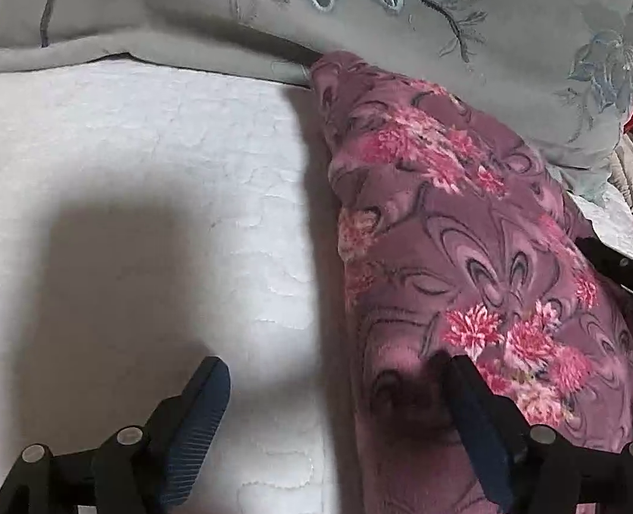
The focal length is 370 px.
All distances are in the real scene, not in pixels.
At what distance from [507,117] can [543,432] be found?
26.0cm

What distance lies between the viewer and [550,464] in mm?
57

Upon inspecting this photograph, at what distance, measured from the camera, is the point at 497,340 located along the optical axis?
0.121m

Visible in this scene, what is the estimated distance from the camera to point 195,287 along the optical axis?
145 millimetres

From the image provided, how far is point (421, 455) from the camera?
0.097 meters

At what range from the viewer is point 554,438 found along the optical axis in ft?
0.212

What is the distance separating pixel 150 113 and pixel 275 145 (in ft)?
0.257

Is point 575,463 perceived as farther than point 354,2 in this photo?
No

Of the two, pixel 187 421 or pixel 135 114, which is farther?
pixel 135 114

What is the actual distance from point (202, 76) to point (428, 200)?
0.585 ft

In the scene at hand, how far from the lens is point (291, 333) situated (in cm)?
14.8

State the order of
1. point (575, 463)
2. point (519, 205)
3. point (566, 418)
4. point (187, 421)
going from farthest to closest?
point (519, 205), point (566, 418), point (187, 421), point (575, 463)

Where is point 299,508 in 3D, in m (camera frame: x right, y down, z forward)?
(-0.008, 0.091, 0.111)

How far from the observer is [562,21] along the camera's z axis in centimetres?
19.0

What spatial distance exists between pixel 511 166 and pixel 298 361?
0.152 metres

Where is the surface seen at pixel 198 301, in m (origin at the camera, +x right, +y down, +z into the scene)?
(-0.048, 0.018, 0.143)

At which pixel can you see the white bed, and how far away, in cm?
(86, 233), 14.1 cm

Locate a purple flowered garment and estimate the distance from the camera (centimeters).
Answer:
(450,303), 11.8 centimeters

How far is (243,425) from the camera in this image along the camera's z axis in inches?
4.80
